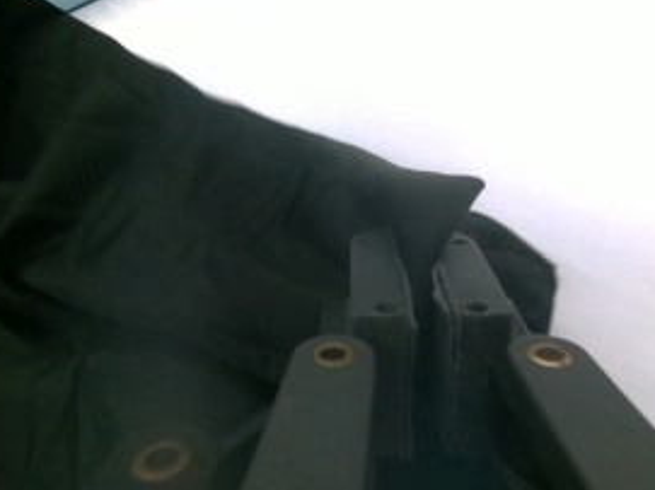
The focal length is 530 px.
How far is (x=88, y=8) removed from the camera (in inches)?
15.17

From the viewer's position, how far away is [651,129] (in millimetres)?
212

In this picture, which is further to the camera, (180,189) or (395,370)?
(180,189)

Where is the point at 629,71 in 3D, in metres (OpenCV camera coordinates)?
(0.144, -0.083, 0.239)

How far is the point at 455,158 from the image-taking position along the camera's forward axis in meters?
0.222

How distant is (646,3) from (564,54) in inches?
2.65

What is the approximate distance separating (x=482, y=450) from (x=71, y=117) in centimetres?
19.4

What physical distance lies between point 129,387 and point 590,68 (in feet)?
0.791

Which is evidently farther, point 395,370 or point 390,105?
point 390,105

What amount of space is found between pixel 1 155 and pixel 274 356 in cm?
14.9

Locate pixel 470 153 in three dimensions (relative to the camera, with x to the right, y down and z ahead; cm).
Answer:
(6.2, -4.0, 22.2)

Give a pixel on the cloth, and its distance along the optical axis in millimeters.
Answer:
[93,249], 187 millimeters

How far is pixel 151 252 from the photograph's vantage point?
0.182 metres

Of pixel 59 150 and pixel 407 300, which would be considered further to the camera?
pixel 59 150

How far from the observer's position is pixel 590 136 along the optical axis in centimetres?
21.6

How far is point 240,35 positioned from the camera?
322 mm

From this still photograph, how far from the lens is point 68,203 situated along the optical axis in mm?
197

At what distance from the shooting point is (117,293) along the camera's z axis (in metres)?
0.176
